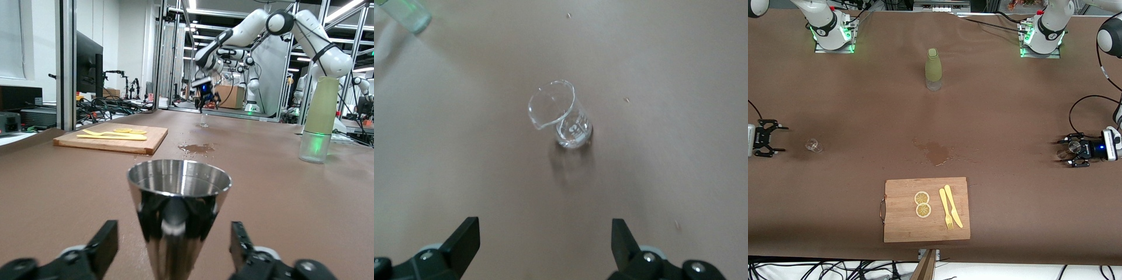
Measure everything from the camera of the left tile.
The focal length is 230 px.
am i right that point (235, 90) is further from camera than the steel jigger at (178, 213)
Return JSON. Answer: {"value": true}
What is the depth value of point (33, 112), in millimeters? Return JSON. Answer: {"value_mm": 688}
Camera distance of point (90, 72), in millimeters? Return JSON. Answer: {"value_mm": 1347}
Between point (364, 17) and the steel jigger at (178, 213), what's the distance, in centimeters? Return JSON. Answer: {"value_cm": 282.9}
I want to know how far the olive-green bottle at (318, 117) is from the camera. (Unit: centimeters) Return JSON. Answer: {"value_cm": 60.6}
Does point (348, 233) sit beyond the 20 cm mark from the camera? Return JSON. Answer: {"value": true}
